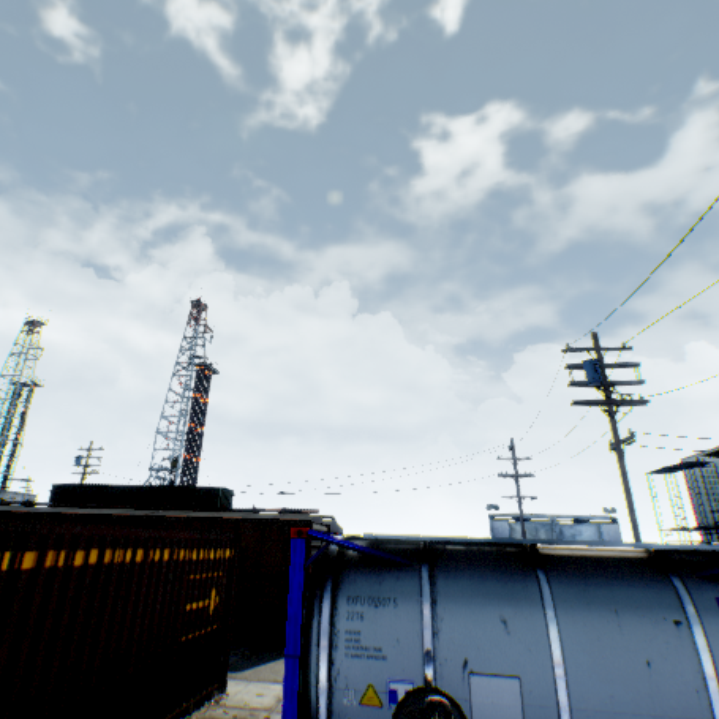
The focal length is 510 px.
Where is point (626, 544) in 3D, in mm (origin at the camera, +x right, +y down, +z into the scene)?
(3410, 2325, 7128)

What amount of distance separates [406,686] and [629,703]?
2519 mm

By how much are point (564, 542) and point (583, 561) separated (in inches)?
20.2

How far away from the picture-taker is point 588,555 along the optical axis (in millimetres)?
7569

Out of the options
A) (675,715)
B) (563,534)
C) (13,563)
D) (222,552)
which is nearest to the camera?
(13,563)

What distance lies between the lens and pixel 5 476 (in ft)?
251

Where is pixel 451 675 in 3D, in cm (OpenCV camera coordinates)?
(107, 379, 676)

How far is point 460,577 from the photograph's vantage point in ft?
24.0

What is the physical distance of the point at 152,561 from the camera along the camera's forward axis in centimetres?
825

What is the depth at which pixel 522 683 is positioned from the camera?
6.66m

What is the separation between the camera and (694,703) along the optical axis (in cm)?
645

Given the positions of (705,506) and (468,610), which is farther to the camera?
(705,506)

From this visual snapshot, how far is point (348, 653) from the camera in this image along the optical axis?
273 inches

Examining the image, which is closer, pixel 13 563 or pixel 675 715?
pixel 13 563

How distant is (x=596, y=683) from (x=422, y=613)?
2055mm

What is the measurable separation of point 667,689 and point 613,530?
50.4m

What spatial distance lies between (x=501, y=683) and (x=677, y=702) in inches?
74.7

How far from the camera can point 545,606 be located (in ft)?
22.9

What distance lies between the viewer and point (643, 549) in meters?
7.78

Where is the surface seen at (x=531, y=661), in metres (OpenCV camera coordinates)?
(2.03, 3.57, 6.72)

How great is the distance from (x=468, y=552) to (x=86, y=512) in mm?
15468

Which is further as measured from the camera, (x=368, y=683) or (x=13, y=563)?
(x=368, y=683)

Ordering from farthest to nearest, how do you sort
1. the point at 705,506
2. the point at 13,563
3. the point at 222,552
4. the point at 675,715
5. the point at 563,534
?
the point at 563,534
the point at 705,506
the point at 222,552
the point at 675,715
the point at 13,563
